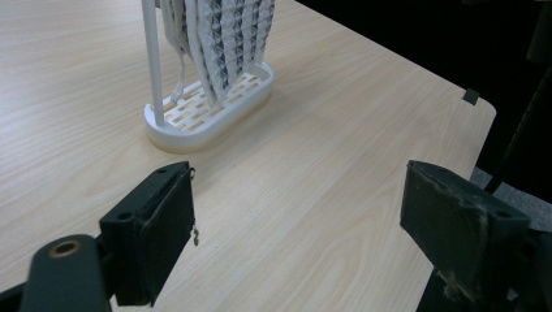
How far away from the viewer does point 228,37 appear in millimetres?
221

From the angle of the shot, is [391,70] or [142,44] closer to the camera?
[142,44]

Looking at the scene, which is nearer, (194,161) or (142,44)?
(194,161)

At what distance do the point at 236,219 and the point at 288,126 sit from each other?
0.132 metres

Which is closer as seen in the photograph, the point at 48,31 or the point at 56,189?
the point at 56,189

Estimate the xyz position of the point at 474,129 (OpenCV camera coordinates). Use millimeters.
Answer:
(281, -38, 398)

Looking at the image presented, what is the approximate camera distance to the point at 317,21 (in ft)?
1.772

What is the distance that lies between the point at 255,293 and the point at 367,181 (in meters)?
0.159

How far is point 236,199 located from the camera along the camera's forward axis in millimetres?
244

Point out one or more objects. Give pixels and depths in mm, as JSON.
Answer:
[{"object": "cloth", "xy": [221, 39], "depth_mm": 212}]

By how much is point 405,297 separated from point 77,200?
26.3 centimetres

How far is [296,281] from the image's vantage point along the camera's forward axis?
0.208m

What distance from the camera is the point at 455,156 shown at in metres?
0.347

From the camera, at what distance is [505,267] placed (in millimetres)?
64

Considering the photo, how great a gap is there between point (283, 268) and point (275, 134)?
0.144m

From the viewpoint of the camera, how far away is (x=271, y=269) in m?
0.210

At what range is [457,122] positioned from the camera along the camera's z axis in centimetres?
40.1

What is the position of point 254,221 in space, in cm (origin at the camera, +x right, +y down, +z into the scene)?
(-1.8, 5.4, 23.3)
